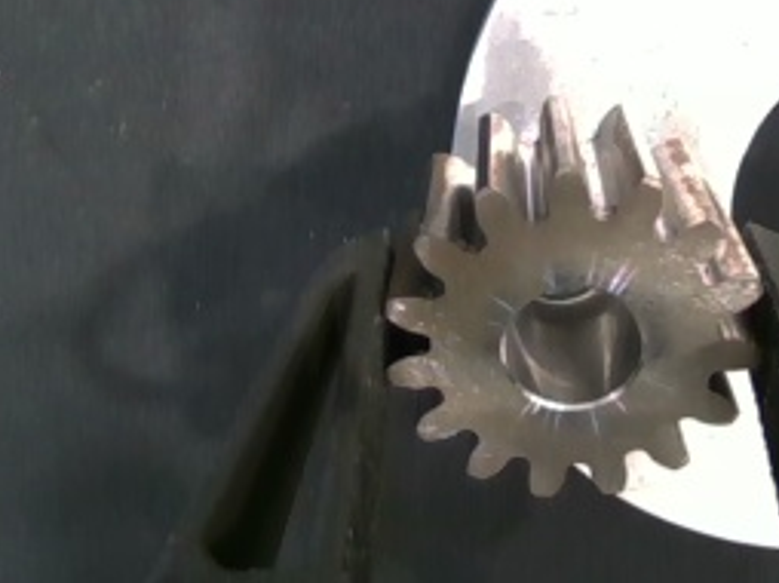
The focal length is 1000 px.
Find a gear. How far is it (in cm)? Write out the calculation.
Location: (571, 339)
Opposite edges: (416, 250), (754, 363)
Size in the image = √((754 - 416)² + (363 - 250)²) = 356 px
True size ≈ 3.8 cm
Distance = focal length × true size / size in the image = 1000 × 3.8 / 356 = 10.7 cm
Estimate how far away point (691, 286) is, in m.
0.104
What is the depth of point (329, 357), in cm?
10.1
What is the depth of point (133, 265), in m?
0.168
